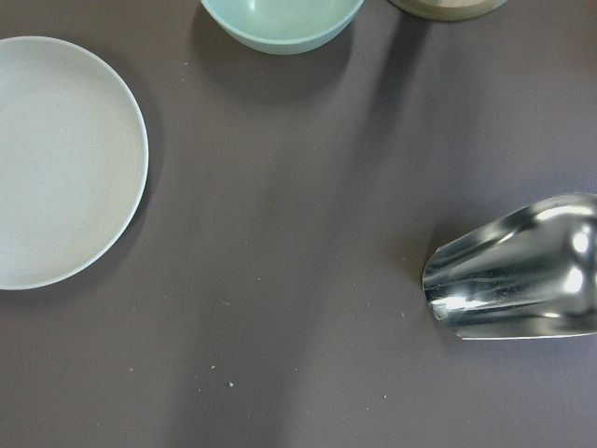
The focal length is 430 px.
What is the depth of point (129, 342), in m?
0.341
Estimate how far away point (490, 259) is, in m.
0.324
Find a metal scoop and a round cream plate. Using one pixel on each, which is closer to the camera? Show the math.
Metal scoop: at (522, 272), depth ~ 32.1 cm
Round cream plate: at (56, 158), depth ~ 35.6 cm
Depths: 32.1 < 35.6
Answer: metal scoop
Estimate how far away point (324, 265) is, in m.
0.343
